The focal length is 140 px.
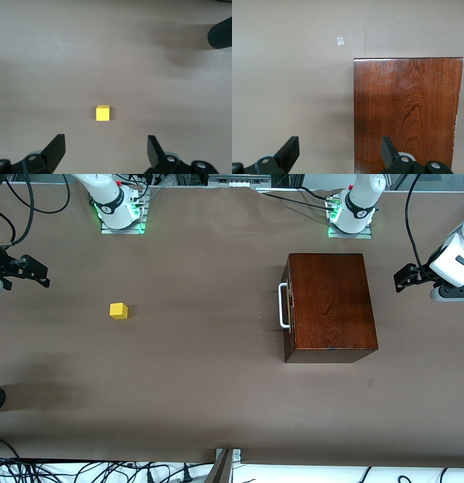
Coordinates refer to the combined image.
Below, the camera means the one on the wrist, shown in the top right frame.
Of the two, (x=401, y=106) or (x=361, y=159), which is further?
(x=361, y=159)

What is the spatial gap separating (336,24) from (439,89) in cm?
40.9

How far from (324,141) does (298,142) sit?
0.484 metres

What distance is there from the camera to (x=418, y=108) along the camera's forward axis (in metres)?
0.348

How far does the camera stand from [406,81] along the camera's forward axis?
0.340 m

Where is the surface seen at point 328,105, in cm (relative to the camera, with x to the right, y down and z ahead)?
(-8.6, 6.9, 57.9)

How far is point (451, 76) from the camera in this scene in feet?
1.087

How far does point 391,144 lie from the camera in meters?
0.131

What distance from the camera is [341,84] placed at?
0.563m

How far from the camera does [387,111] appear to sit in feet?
1.162

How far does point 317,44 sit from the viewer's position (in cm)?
54.5

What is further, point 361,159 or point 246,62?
point 246,62

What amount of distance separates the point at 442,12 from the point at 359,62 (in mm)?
407

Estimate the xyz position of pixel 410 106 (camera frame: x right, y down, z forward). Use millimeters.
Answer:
(154, 43, 348)

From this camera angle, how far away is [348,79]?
1.831ft

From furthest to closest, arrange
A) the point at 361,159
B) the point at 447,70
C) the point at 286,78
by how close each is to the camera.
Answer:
the point at 286,78 > the point at 361,159 > the point at 447,70

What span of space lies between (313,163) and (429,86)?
0.567 meters
